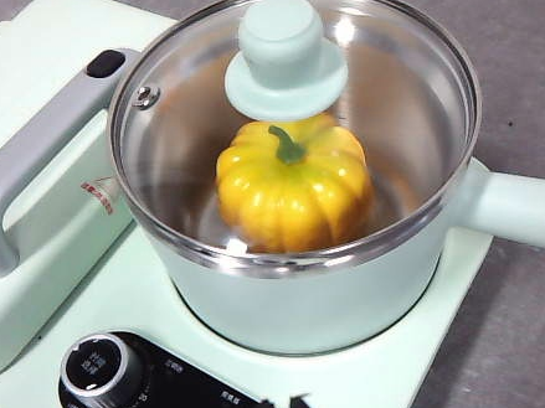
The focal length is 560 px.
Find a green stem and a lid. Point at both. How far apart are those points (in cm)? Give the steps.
Green stem: pixel (289, 151), depth ≈ 27.2 cm
Lid: pixel (361, 81), depth ≈ 26.6 cm
Offset across the image ≈ 4.7 cm
Depth offset = 27.2 - 26.6 = 0.6 cm
Total distance = √(offset across the image² + depth offset²) = √(4.7² + 0.6²) = 4.7 cm
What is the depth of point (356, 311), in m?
0.245
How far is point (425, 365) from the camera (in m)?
0.268
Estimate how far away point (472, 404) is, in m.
0.311
